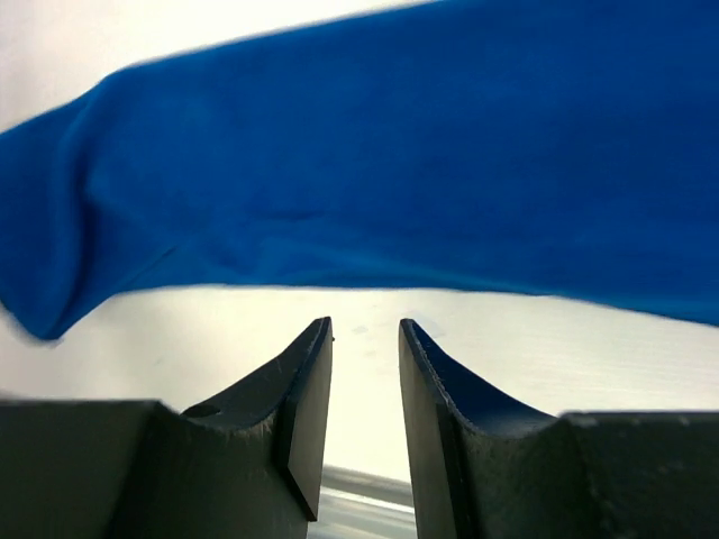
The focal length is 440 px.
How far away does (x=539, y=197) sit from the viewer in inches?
8.04

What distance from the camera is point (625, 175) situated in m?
0.187

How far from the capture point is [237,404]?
0.256 feet

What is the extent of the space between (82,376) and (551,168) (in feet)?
1.588

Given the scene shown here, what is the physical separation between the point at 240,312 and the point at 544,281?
0.209 meters

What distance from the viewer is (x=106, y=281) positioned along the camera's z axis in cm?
34.8

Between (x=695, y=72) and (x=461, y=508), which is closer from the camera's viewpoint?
(x=461, y=508)

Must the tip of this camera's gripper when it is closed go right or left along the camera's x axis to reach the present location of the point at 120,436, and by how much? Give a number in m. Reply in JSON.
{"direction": "left", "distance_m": 0.017}

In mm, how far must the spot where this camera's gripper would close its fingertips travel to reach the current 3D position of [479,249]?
101

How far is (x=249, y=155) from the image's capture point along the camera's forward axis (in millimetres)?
260

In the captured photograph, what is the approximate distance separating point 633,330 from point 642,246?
4.6 centimetres

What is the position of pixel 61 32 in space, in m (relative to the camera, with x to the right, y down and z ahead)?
(-0.204, -0.163, 0.290)

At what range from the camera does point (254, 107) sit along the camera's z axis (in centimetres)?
24.7

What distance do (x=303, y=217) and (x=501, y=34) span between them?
137 millimetres

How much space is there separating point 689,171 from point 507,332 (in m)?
0.113

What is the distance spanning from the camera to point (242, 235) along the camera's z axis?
0.917 ft

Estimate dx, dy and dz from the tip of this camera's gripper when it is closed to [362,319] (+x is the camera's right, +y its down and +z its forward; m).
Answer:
(-0.003, 0.009, 0.131)

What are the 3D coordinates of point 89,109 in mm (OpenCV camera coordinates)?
(-190, -114, 297)

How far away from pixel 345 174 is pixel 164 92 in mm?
129

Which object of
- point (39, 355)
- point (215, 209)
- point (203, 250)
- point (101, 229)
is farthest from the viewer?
point (39, 355)

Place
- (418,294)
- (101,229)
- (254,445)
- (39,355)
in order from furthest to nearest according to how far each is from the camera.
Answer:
(39,355) → (101,229) → (418,294) → (254,445)

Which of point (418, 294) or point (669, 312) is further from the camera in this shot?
point (418, 294)

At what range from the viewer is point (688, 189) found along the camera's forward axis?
0.590 feet

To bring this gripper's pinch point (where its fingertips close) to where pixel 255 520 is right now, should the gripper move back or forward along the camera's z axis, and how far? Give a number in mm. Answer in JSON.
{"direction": "back", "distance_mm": 86}

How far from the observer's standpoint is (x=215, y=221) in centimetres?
28.4

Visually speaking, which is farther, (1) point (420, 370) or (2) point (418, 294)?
(2) point (418, 294)

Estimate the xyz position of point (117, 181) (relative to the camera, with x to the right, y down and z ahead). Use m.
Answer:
(-0.177, -0.067, 0.309)
